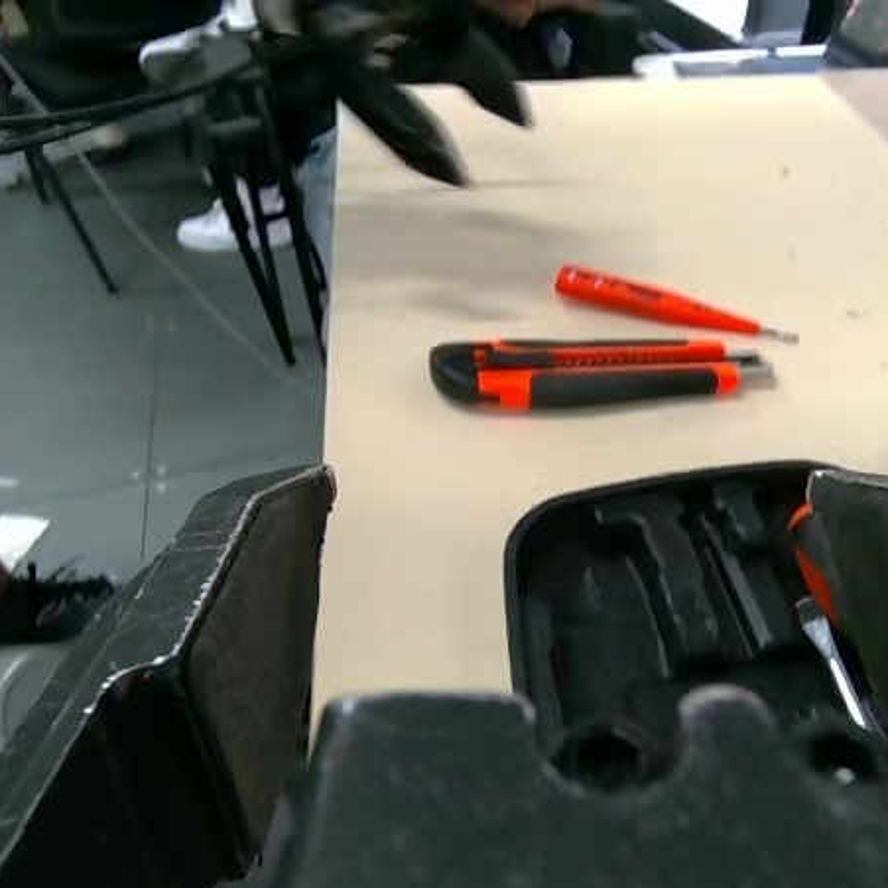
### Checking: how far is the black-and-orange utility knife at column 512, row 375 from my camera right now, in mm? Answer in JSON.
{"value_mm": 334}

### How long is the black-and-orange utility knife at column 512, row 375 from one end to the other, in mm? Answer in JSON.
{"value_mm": 153}

